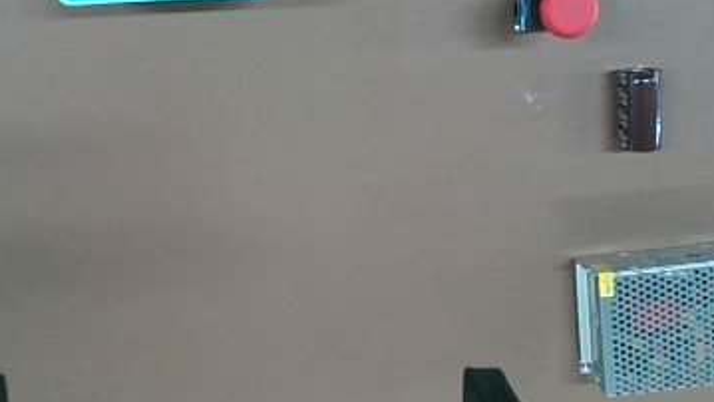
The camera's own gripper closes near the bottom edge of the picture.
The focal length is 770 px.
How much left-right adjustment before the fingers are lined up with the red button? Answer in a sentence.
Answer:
The left/right displacement of the red button relative to the tool tip is 19.6 cm to the right.
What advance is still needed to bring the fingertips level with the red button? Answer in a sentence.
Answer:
Only counting the approach direction, the red button is forward of the fingertip plane by 35.1 cm.
